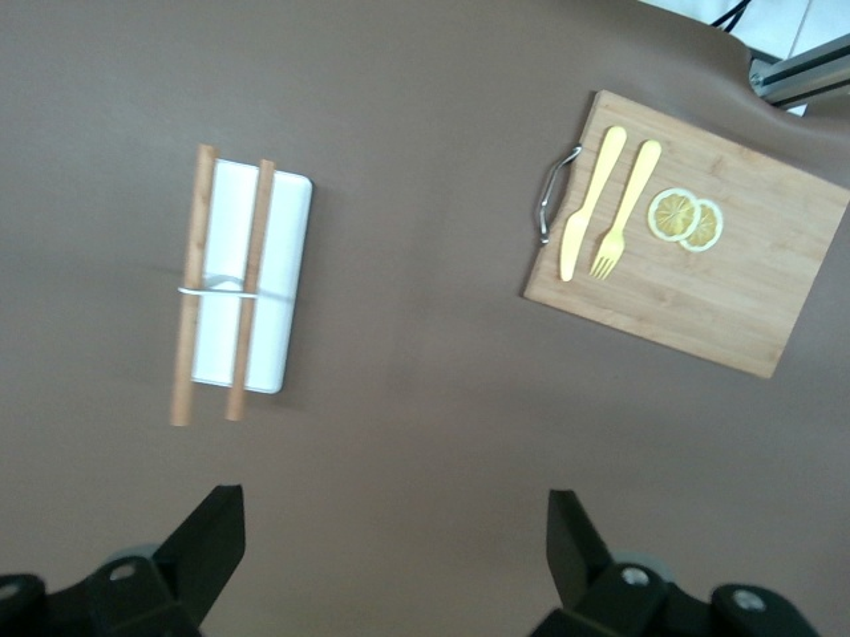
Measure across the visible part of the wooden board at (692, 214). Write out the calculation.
True size ≈ 24.4 cm
Edges: (642, 338), (724, 139)
Size in the image = √((724 - 642)² + (338 - 139)²) = 215 px
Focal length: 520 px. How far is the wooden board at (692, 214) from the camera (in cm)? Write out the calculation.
Distance from the camera = focal length · true size / size in the image = 520 · 24.4 / 215 = 59.0 cm
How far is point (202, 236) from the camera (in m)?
0.42
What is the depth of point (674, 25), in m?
0.56
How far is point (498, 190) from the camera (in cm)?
57.2
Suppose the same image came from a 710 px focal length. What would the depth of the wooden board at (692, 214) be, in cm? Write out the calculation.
Distance from the camera = focal length · true size / size in the image = 710 · 24.4 / 215 = 80.6 cm
